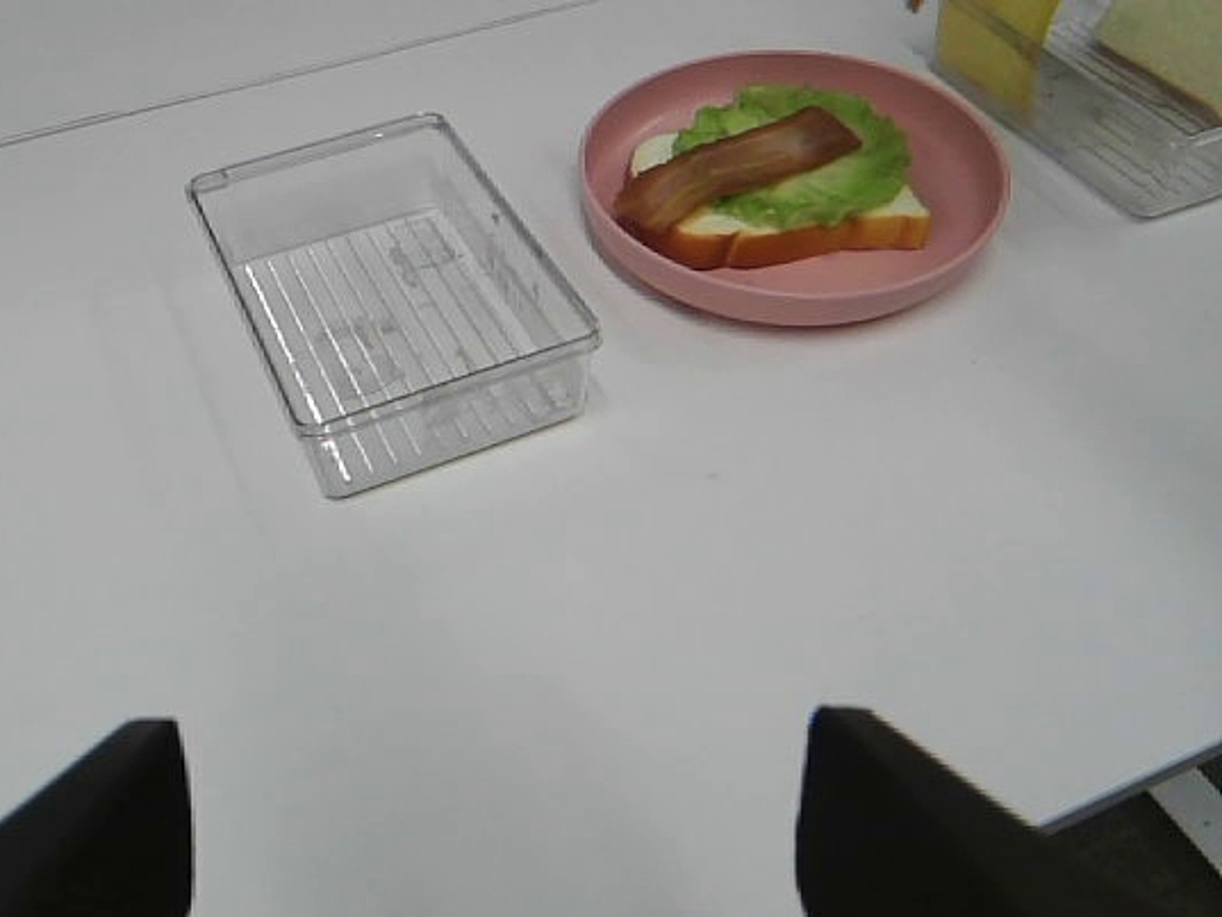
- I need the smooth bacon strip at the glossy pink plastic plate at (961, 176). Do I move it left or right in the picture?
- right
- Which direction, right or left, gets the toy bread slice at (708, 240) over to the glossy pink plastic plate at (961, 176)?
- right
